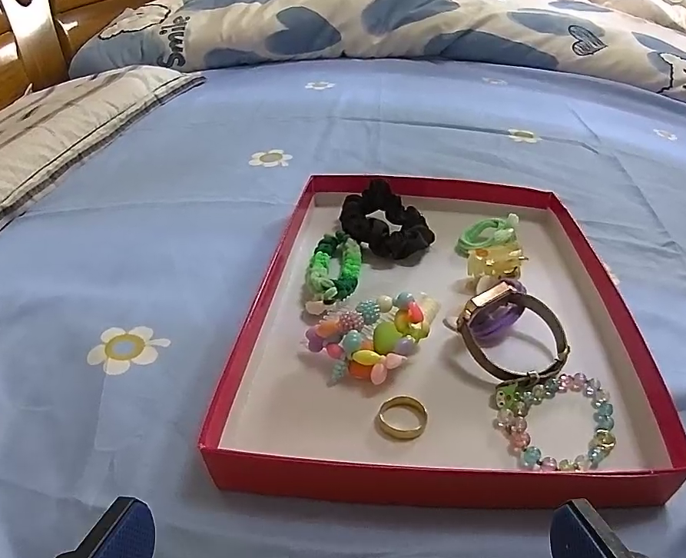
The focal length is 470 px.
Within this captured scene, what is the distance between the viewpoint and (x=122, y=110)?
65.9 cm

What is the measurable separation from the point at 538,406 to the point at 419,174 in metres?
0.300

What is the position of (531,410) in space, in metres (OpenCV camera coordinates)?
(0.093, 0.062, 0.214)

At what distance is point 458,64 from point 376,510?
922mm

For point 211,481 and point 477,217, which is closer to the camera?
point 211,481

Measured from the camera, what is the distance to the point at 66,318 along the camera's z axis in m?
0.284

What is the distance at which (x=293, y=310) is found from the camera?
28.3 centimetres

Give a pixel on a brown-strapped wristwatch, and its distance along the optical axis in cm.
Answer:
(518,338), 26.1 cm

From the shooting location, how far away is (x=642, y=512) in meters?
0.159

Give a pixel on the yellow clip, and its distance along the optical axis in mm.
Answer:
(493, 265), 291 mm

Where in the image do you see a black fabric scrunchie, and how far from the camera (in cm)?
[387, 228], 33.1 cm

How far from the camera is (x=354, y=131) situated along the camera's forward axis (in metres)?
0.563

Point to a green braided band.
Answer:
[333,265]

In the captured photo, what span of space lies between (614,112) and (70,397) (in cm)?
87.9

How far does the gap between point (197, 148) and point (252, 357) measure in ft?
1.262

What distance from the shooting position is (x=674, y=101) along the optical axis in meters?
0.811

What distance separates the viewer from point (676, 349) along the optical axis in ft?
0.834

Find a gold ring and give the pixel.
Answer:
(402, 417)

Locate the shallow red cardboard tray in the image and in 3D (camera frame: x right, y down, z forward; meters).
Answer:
(252,321), at (-0.046, 0.021, 0.239)

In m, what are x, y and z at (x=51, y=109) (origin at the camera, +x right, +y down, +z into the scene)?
(-0.443, -0.283, 0.602)

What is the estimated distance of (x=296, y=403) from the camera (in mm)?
223

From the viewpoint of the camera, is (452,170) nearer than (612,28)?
Yes

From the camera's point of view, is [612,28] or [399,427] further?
[612,28]
